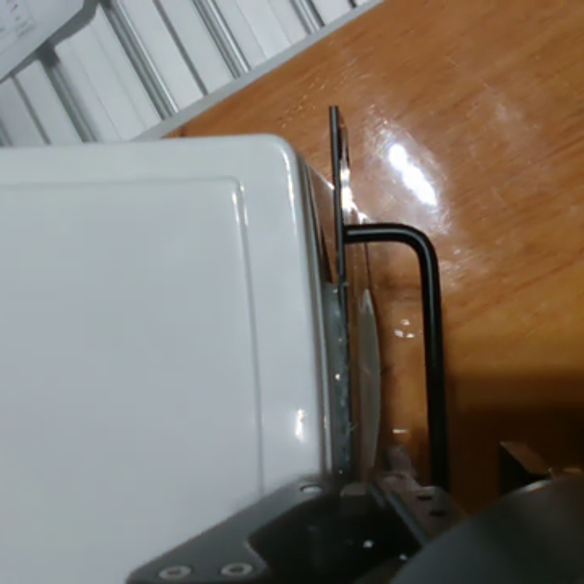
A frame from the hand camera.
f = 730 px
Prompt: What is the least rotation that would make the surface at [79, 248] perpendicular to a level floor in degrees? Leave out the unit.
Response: 88

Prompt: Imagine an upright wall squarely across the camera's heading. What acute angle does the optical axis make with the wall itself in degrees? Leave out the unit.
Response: 10

